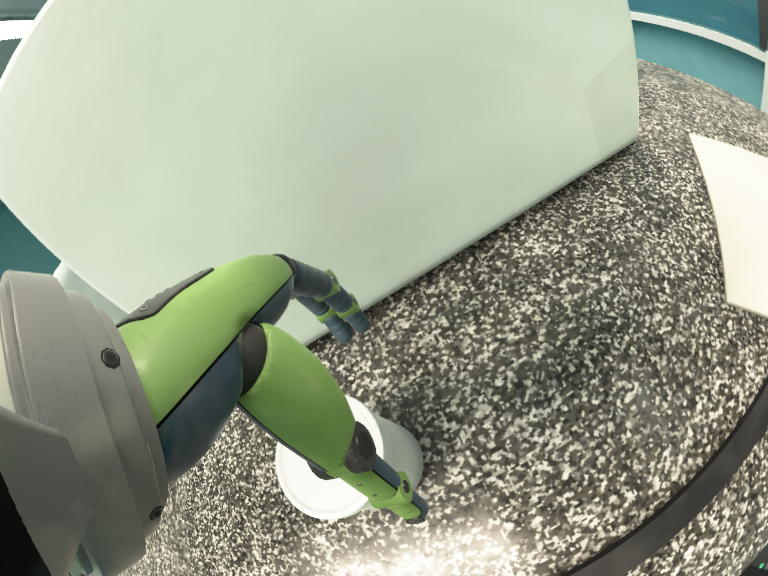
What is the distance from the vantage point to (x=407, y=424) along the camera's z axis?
0.281 m

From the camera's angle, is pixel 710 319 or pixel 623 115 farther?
pixel 623 115

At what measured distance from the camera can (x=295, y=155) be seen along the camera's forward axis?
224mm

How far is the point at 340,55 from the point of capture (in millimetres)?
178

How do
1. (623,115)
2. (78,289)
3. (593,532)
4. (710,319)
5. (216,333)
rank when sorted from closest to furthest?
1. (216,333)
2. (593,532)
3. (710,319)
4. (78,289)
5. (623,115)

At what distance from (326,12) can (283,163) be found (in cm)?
13.5

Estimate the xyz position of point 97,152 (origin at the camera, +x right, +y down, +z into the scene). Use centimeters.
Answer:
(-24.7, -11.7, 14.6)

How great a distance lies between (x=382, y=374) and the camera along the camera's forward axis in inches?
13.00

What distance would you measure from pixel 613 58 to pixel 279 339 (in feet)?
1.571

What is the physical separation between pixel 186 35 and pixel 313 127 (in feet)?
0.452

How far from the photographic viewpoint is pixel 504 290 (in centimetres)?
31.9

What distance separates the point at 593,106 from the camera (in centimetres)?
26.2

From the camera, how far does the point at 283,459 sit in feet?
0.683

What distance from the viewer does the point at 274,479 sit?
0.992ft

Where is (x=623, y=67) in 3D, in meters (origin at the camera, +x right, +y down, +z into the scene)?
(0.332, -0.306, 0.224)

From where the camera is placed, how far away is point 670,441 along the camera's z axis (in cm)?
14.3

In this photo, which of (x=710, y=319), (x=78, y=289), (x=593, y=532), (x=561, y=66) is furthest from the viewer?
(x=78, y=289)

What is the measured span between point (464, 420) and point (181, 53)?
1.324ft

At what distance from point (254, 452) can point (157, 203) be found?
0.338 meters

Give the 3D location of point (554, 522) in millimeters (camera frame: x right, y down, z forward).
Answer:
(145, 199, 162)

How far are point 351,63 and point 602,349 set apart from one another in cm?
34.2

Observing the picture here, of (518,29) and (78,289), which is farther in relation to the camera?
(78,289)

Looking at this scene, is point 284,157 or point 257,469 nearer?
point 284,157
